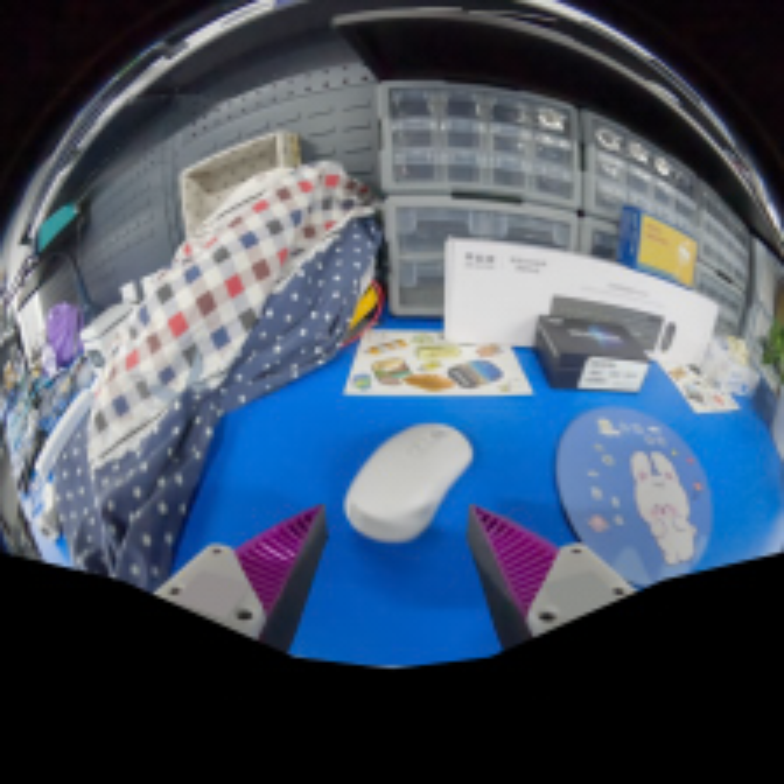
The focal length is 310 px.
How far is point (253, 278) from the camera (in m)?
0.29
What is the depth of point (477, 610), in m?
0.15
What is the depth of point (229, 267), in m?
0.27
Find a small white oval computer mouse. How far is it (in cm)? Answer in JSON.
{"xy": [404, 484], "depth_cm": 20.9}
